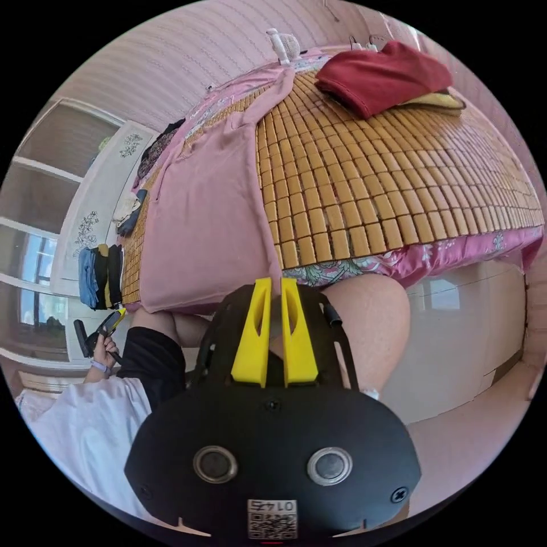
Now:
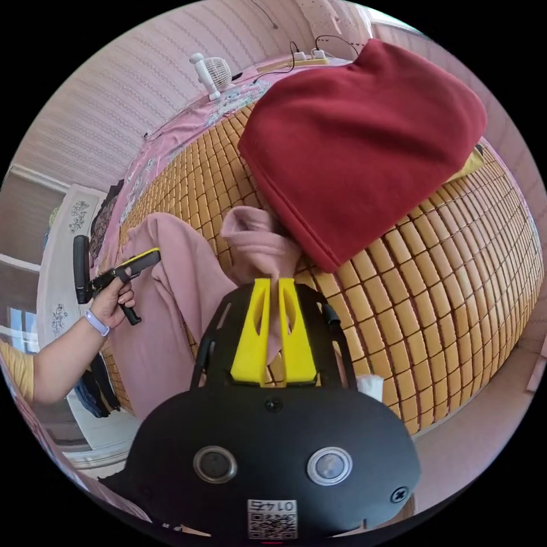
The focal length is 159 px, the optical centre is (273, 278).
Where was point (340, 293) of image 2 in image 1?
[370, 129]
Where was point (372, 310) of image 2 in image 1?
[390, 136]
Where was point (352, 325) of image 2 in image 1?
[378, 140]
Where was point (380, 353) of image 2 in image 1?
[400, 154]
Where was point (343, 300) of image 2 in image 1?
[372, 131]
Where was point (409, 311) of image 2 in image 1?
[413, 141]
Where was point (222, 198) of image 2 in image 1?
[297, 103]
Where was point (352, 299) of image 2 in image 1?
[377, 132]
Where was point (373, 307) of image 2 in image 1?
[390, 136]
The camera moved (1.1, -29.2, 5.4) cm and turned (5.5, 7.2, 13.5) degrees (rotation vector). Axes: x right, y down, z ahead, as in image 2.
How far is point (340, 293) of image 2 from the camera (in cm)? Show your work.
Same point in image 1: (370, 129)
Lens distortion: too large to triangulate
Depth ~ 16.2 cm
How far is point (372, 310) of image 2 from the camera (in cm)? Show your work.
Same point in image 1: (390, 136)
Lens distortion: too large to triangulate
Depth ~ 14.7 cm
